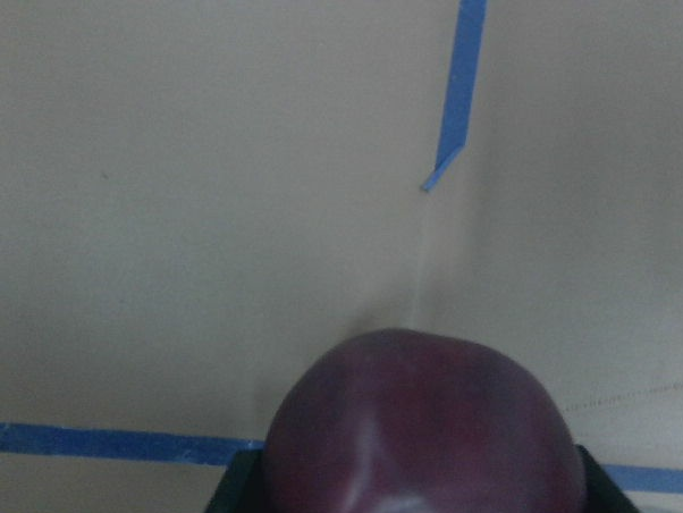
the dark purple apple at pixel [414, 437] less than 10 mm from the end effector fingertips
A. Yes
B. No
B
